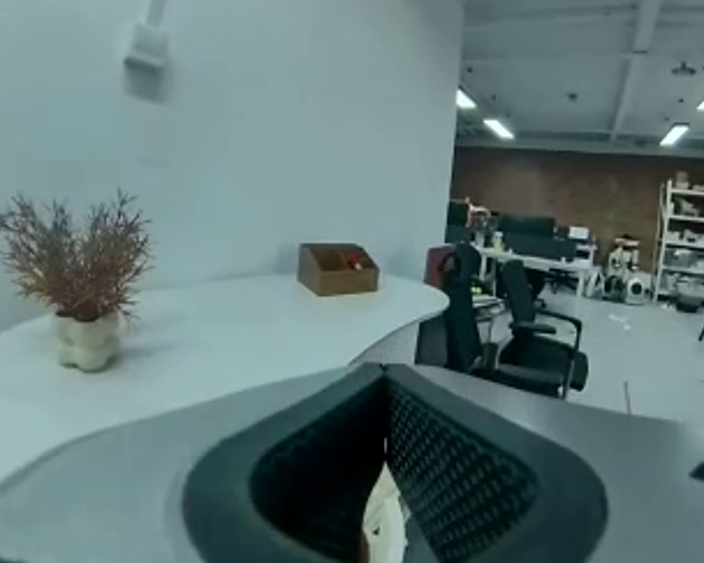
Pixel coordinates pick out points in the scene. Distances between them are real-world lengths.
Distance between point 225,311 and point 580,214 please -> 18.3 ft or so.
Could you work out the distance between point 628,40 and point 550,96? -> Around 6.1 ft.
What's the camera-distance offset of point 550,96 beyond point 151,114? -> by 9.9 ft
Does point 584,10 appear deeper in the image than point 225,311? Return a boolean. -> true
Find out if point 628,40 is farther than 3 ft from the camera
Return a boolean. -> true
Which is further off, point 580,214 or point 262,105? -> That would be point 580,214.
Using depth, how far is point 262,105 from point 584,10? -> It comes to 8.7 ft.
